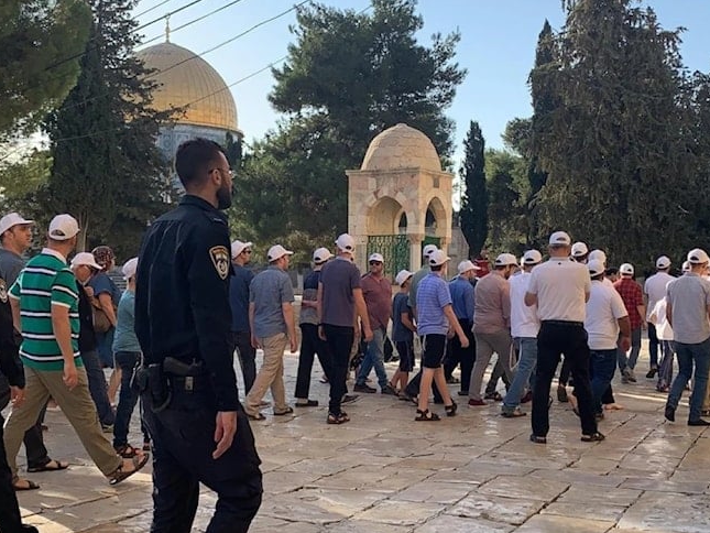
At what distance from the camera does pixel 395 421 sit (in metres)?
9.14

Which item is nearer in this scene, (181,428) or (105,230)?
(181,428)

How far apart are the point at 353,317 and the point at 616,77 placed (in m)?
25.9

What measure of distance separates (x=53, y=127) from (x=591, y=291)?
28.2 metres

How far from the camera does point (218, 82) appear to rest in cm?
5001

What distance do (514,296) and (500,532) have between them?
15.4ft

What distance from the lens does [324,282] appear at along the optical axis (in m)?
9.17

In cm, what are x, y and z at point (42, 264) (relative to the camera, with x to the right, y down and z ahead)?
(-187, -1, 573)

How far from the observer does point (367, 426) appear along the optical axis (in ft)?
28.9

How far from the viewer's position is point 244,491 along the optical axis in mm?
3293

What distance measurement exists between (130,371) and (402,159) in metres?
13.1

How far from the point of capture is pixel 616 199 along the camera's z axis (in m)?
32.6

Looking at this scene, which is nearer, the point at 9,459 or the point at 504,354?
the point at 9,459

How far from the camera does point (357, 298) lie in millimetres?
9079

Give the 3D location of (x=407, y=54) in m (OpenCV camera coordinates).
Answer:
(2.22, -8.89, 40.33)

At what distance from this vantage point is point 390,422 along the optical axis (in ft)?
29.7

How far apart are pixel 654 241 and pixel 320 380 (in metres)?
22.2

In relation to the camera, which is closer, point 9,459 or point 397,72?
point 9,459

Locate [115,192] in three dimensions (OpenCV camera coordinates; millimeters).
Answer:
(-8625, -2672, 34522)

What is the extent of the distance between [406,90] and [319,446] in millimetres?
33813

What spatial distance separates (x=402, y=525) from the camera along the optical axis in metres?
5.22

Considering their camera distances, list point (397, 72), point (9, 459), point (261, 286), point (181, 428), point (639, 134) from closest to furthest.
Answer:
1. point (181, 428)
2. point (9, 459)
3. point (261, 286)
4. point (639, 134)
5. point (397, 72)

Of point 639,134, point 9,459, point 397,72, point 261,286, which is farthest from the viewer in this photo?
point 397,72
